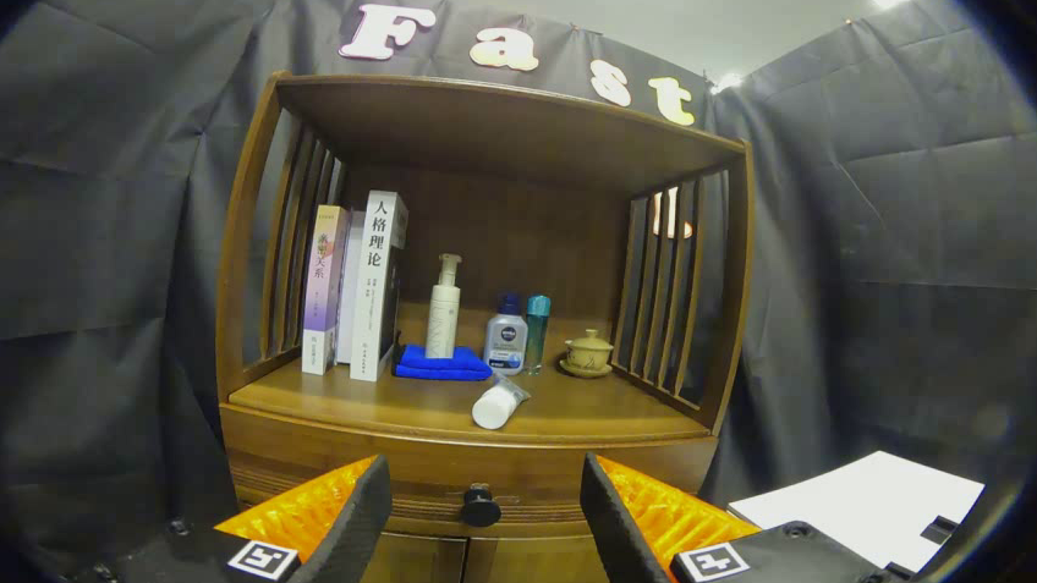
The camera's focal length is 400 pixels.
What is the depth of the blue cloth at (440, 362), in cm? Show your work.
True size ≈ 12.0 cm
Edge pixels: (399, 362), (486, 364)
Apparent size = √((486 - 399)² + (364 - 362)²) = 87 px
Depth = focal length × true size / apparent size = 400 × 12.0 / 87 = 55.2 cm
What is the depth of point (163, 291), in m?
0.676
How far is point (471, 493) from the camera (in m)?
0.340
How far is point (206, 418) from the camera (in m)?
0.740
